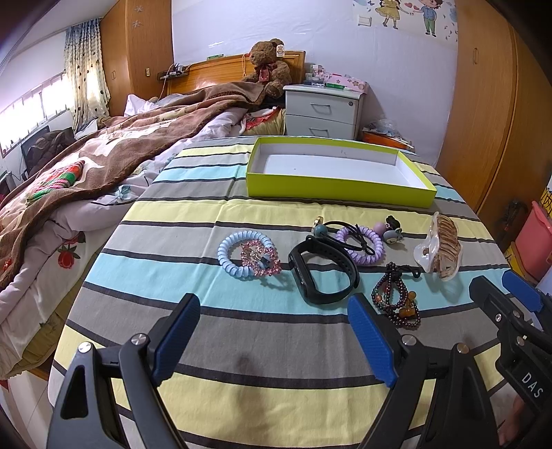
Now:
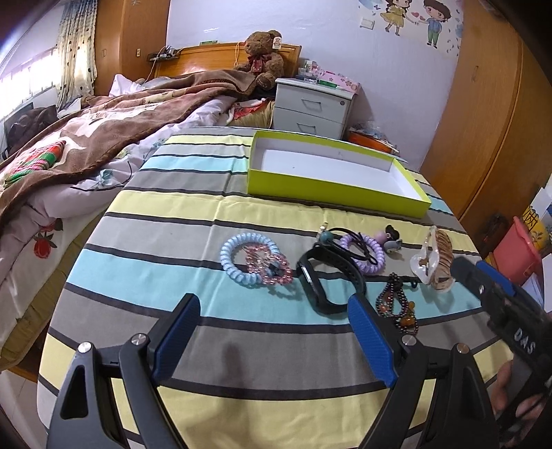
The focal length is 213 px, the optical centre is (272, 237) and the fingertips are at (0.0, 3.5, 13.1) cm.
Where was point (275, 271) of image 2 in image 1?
[266, 264]
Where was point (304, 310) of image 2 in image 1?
[294, 300]
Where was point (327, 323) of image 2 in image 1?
[317, 313]
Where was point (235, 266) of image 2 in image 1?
[230, 261]
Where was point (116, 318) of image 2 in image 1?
[125, 310]
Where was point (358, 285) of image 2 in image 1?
[352, 275]
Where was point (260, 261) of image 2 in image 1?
[252, 255]
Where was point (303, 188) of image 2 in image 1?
[300, 186]
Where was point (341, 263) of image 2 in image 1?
[334, 254]
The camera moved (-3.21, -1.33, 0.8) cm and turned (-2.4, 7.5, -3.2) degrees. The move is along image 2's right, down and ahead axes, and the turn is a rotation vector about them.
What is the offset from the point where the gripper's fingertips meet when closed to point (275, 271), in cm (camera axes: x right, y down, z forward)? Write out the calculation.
Same point in image 1: (266, 264)
Lens distortion: small
Corrected for the turn = (266, 264) rotated by (2.4, -7.5, 3.2) degrees = (237, 254)
Disparity in x = 237 − 275 = -38 px
Pixels from centre = 237 − 272 = -35 px
Depth = (focal length × move right − pixels from centre × move ahead) ÷ disparity = (213 × (-3.21) − (-35) × 0.8) ÷ (-38) = (-683.73 − (-28)) ÷ (-38) = -655.73 ÷ (-38) = 17.3 cm
Right of the camera = (x − centre x) × depth ÷ focal length = (275 − 272) × 17.3 ÷ 213 = 0.2 cm
Down from the camera = (y − centre y) × depth ÷ focal length = (271 − 237) × 17.3 ÷ 213 = 2.8 cm
Offset = (right, down, depth) − fingertips = (0.2, 2.8, 17.3) − (0.0, 3.5, 13.1) = (0.2, -0.7, 4.2) cm
If I closed now, would that point be between the fingertips? no
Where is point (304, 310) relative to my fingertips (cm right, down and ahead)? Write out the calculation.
Same point in image 1: (294, 300)
Lens distortion: small
Corrected for the turn = (294, 300) rotated by (2.4, -7.5, 3.2) degrees = (263, 291)
Disparity in x = 263 − 304 = -41 px
Pixels from centre = 263 − 272 = -9 px
Depth = (focal length × move right − pixels from centre × move ahead) ÷ disparity = (213 × (-3.21) − (-9) × 0.8) ÷ (-41) = (-683.73 − (-7.2)) ÷ (-41) = -676.53 ÷ (-41) = 16.5 cm
Right of the camera ≈ 2.6 cm
Down from the camera ≈ 5.9 cm
Offset = (right, down, depth) − fingertips = (2.6, 5.9, 16.5) − (0.0, 3.5, 13.1) = (2.6, 2.4, 3.4) cm
If I closed now, would that point be between the fingertips? no
